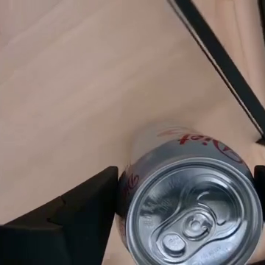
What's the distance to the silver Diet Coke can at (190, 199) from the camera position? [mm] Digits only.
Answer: 87
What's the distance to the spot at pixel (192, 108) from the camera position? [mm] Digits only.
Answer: 203
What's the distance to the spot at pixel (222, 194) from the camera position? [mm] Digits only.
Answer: 86
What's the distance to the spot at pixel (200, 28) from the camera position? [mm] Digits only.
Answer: 165
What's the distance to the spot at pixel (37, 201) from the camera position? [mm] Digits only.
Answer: 221
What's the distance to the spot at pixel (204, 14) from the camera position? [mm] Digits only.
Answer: 331
